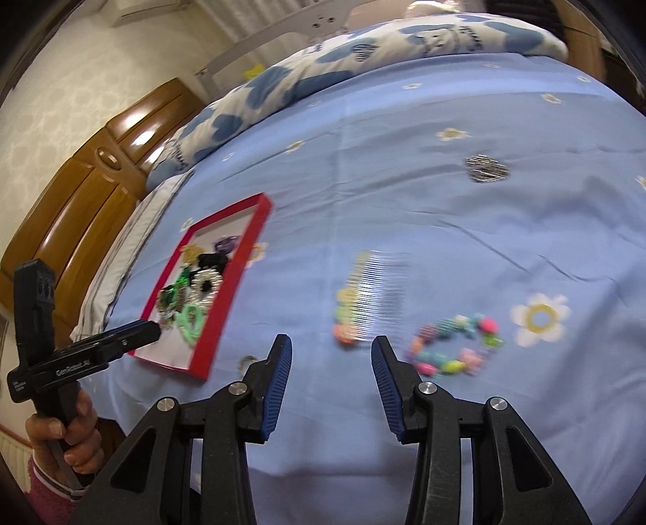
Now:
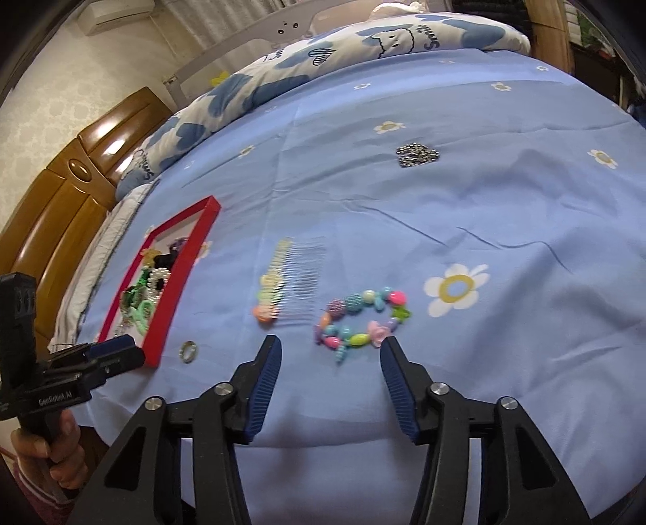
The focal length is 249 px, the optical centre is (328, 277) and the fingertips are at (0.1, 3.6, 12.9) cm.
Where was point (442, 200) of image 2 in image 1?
[519, 222]
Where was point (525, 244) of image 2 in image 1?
[596, 278]
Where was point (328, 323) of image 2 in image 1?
[420, 348]
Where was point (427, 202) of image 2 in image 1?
[506, 224]
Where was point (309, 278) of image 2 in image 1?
[395, 297]
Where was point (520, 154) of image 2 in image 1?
[586, 180]
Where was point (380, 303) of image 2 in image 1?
[472, 329]
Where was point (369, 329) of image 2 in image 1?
[463, 357]
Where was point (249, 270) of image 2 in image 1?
[318, 281]
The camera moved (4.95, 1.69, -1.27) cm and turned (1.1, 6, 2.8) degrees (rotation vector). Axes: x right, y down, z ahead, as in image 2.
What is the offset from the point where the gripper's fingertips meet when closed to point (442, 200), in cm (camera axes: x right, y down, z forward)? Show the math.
Same point in image 1: (519, 222)
Lens distortion: too large to triangulate
Depth by eye ≈ 20.6 cm
Right of the camera ≈ 10.6 cm
Down from the camera ≈ -7.2 cm
From the fingertips = (right, down, depth) − fingertips = (10.6, -7.2, 20.6) − (0.1, 3.6, 12.9) = (10.5, -10.8, 7.7) cm
Would closing now pinch that exact spot? no
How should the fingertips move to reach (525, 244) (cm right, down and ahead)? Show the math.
Same point in image 1: (596, 278)
Lens distortion: too large to triangulate
Depth by eye ≈ 14.0 cm
Right of the camera ≈ 14.5 cm
Down from the camera ≈ -2.4 cm
From the fingertips = (right, down, depth) − fingertips = (14.5, -2.4, 14.0) − (0.1, 3.6, 12.9) = (14.4, -6.0, 1.1) cm
Would closing now pinch that exact spot? no
